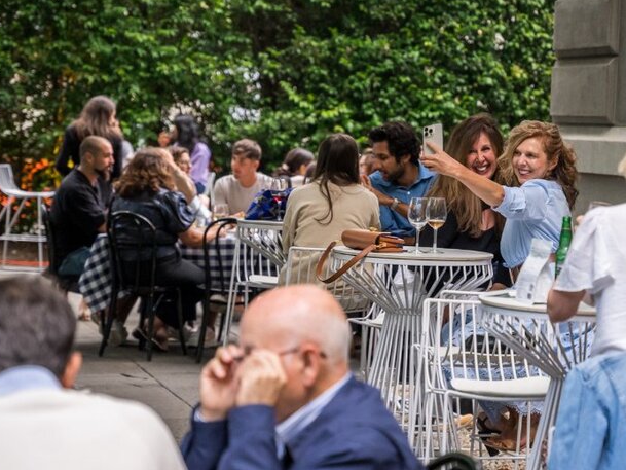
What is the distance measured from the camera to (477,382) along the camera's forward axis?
5.26m

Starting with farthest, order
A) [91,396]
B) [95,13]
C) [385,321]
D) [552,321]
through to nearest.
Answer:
[95,13] > [385,321] > [552,321] > [91,396]

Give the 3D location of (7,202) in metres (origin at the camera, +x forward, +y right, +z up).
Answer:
(17.26, -3.71, 0.40)

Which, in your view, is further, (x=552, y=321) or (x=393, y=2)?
(x=393, y=2)

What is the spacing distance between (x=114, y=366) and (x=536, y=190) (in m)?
4.50

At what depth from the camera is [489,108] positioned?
20.5 m

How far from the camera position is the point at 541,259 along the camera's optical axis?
16.1 ft

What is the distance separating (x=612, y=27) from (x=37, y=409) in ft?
23.5

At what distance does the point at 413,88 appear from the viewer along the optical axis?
19.8 meters

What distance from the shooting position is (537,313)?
462 cm

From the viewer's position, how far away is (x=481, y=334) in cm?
623

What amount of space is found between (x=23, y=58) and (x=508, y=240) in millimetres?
13568

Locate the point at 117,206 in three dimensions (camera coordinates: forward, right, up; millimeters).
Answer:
(10136, -1395, 205)

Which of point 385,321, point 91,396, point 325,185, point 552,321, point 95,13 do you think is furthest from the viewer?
point 95,13

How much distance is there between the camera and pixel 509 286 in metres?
7.11

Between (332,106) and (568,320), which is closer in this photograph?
(568,320)

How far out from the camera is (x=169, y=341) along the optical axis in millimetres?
10922

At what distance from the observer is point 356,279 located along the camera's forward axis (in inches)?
252

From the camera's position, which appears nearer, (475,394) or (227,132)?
(475,394)

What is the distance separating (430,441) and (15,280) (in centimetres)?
374

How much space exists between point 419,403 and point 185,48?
44.5 ft

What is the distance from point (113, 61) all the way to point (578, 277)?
15.3 meters

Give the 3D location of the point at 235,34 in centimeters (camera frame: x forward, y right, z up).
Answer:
(1942, -105, 274)
